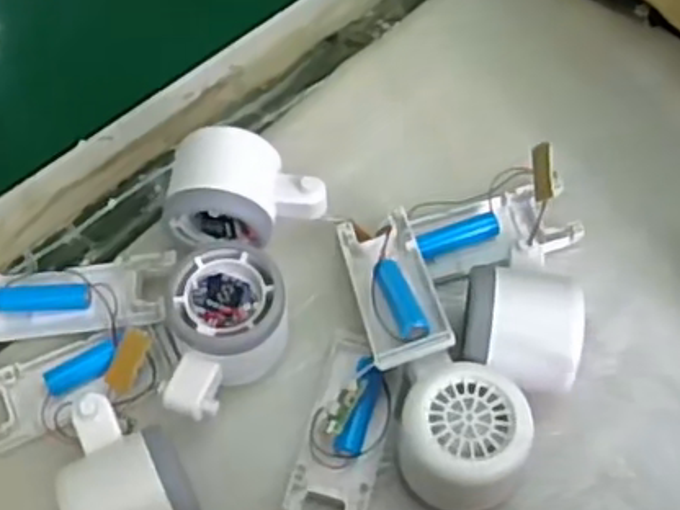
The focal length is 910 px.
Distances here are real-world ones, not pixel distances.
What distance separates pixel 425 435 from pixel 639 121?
0.264 metres

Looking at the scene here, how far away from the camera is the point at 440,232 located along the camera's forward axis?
511 mm

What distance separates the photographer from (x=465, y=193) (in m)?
0.516

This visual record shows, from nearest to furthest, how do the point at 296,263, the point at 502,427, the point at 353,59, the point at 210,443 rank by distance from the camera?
the point at 502,427 < the point at 210,443 < the point at 296,263 < the point at 353,59

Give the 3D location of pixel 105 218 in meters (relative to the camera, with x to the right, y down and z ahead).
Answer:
(-0.135, -0.021, 0.520)

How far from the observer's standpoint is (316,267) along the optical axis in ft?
1.630

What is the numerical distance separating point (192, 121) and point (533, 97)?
213 mm

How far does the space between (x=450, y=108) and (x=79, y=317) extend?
0.253 meters

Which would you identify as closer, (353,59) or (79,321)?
(79,321)

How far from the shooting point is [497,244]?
0.502 m

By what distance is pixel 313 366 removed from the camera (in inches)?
18.57

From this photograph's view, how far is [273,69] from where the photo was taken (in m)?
0.579

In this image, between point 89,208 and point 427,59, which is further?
point 427,59

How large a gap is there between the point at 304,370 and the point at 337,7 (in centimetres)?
26.4

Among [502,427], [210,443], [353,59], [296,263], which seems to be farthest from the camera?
[353,59]

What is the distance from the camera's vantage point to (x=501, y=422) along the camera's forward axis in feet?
1.347

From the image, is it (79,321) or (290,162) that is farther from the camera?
(290,162)

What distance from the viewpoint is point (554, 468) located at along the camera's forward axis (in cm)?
44.8

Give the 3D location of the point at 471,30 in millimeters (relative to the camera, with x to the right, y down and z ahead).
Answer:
(86, -148, 601)

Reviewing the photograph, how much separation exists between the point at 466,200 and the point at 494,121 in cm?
7.1

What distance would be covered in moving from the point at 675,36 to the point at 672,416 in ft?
0.852

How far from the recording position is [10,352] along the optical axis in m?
0.478

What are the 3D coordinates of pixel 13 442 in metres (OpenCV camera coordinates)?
(-0.160, 0.091, 0.446)
